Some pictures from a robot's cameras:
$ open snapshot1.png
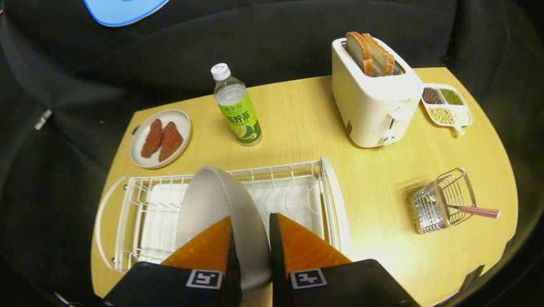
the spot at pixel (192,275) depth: 0.07 m.
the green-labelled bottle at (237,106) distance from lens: 0.35 m.
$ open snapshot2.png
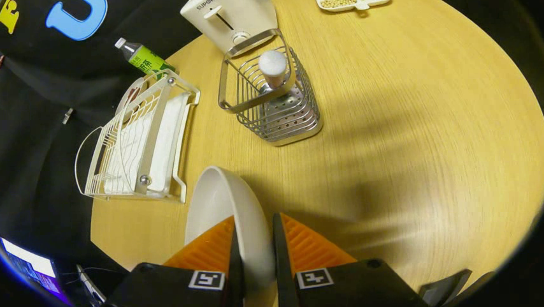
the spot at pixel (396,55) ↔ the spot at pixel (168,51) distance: 0.79 m.
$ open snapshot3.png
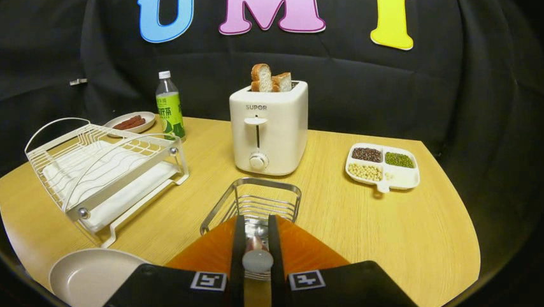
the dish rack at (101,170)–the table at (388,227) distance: 0.57 m.
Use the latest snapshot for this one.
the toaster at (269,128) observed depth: 0.33 m.
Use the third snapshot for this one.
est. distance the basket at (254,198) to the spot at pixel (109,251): 0.24 m.
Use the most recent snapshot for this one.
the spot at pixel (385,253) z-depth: 0.21 m.
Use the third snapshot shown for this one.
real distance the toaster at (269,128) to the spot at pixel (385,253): 0.28 m.
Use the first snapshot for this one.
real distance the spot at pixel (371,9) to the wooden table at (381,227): 0.64 m.
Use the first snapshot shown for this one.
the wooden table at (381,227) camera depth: 0.32 m.
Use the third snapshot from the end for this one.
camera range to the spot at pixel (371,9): 0.42 m.
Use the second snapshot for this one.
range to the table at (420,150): 0.17 m.
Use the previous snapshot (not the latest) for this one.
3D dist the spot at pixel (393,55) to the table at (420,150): 0.15 m.
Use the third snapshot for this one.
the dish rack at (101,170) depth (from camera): 0.36 m.
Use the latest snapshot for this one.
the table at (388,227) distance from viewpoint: 0.25 m.
